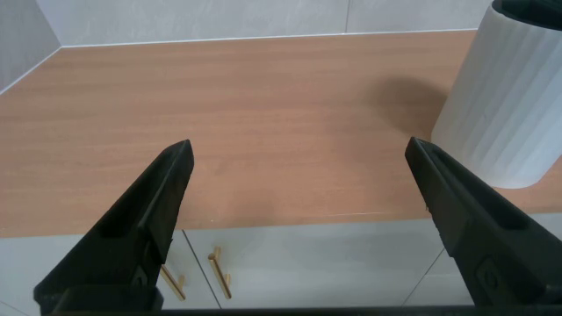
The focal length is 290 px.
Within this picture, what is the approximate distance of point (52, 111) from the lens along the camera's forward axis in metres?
0.558

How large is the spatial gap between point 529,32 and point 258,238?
0.376m

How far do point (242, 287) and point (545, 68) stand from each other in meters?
0.527

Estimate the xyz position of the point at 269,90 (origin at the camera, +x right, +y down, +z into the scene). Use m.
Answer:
(-0.026, -0.145, 0.592)

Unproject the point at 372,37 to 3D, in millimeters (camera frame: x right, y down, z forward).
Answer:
(255, -347, 797)

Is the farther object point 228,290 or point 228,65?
point 228,65

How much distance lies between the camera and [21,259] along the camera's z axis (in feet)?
1.278

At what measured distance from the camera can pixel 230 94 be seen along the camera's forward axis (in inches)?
22.96

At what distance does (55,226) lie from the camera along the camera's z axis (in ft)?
1.192

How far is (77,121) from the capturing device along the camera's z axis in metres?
0.529

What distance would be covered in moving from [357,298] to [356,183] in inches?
13.93

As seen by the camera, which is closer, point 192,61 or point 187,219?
point 187,219

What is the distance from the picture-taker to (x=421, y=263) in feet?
1.658

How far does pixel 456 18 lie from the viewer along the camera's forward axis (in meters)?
0.794

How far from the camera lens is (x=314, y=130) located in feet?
1.619

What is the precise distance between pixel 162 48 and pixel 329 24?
461mm

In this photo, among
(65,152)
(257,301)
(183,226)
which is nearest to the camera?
(183,226)

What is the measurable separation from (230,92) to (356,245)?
15.00 inches

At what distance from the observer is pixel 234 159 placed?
0.445m

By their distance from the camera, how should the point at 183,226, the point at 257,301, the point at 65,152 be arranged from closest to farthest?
1. the point at 183,226
2. the point at 65,152
3. the point at 257,301

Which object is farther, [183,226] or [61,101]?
[61,101]

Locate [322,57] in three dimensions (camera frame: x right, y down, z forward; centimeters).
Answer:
(10.1, -25.5, 70.3)

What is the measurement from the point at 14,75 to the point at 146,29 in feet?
1.048
